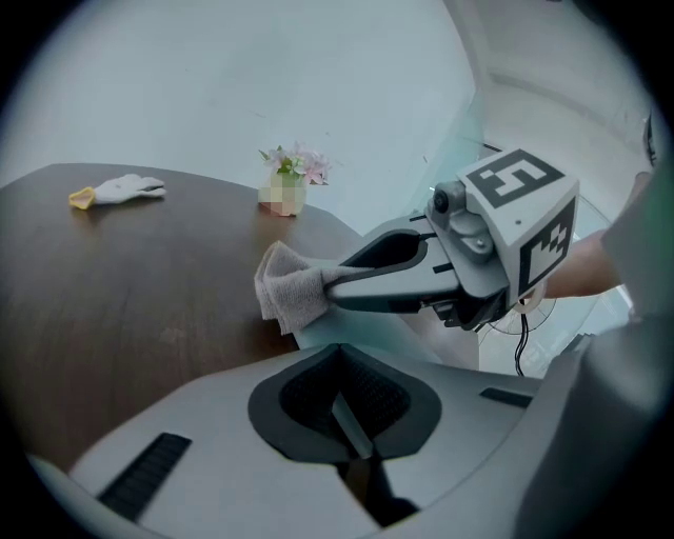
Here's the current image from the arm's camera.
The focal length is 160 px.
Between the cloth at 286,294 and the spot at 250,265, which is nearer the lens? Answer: the cloth at 286,294
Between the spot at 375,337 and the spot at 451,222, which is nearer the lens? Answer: the spot at 451,222
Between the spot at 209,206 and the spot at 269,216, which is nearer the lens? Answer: the spot at 209,206
